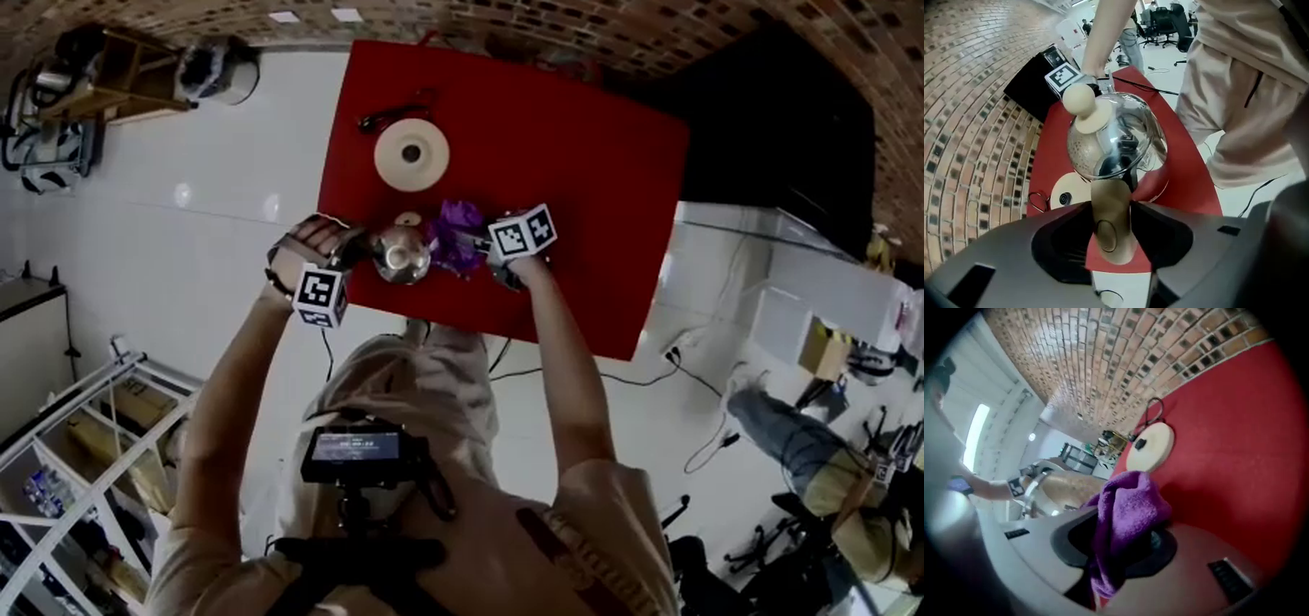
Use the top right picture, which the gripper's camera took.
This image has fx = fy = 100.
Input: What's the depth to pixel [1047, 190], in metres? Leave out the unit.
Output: 0.312
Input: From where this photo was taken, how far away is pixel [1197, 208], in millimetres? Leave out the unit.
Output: 178
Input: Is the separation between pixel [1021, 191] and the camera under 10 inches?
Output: nope
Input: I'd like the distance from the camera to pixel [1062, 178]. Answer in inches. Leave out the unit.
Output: 11.5
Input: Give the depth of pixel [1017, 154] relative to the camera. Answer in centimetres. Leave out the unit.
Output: 51.0
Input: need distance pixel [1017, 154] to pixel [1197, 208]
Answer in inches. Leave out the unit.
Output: 34.5
